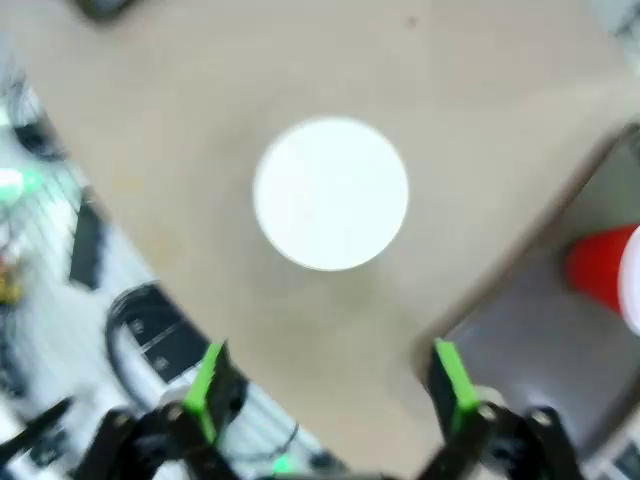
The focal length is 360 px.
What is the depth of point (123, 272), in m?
0.475
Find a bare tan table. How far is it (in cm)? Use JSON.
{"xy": [150, 120], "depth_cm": 31.6}
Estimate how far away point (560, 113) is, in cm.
29.8
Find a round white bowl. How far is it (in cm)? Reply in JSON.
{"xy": [331, 193], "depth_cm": 26.8}
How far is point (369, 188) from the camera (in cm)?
26.6
